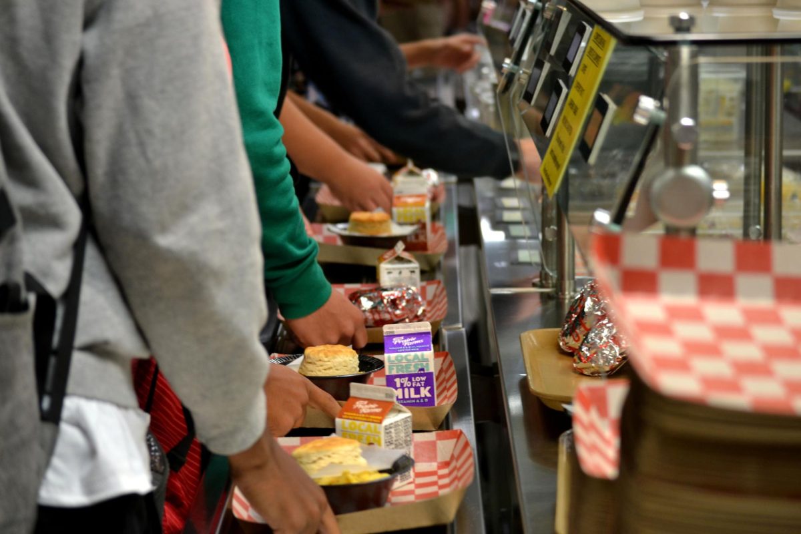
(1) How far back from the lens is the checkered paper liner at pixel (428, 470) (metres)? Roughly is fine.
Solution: 1.5 m
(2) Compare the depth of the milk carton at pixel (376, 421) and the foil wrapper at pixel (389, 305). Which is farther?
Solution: the foil wrapper
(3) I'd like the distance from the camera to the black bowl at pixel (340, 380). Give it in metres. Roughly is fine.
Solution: 1.6 m
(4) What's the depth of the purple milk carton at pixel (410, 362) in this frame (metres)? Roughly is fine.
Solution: 1.6 m
